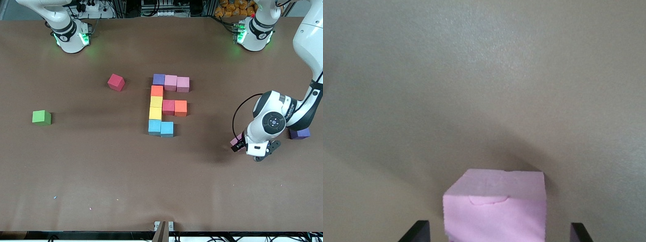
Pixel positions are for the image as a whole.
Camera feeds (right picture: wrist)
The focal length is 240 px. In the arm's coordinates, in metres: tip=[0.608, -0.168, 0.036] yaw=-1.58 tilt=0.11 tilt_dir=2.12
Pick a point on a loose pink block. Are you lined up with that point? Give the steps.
Loose pink block: pixel (496, 235)
Going straight down, the gripper lands at: (500, 235)
Error right in the picture ≈ 0.001 m
Error up in the picture ≈ 0.011 m
Picture right, in the arm's axes = (cos(yaw), sin(yaw)) = (cos(-1.58), sin(-1.58)) = (-0.009, -1.000)
Picture up, in the arm's axes = (-sin(yaw), cos(yaw)) = (1.000, -0.009)
Move = error right × picture right + error up × picture up = 0.001 × (-0.009, -1.000) + 0.011 × (1.000, -0.009) = (0.011, -0.001) m
Target = tip + move = (0.608, -0.168) + (0.011, -0.001) = (0.619, -0.169) m
Length of the move = √(0.011² + (-0.001)²) = 0.011 m
Lined up (within 0.02 m)? 0.011 < 0.02, so yes
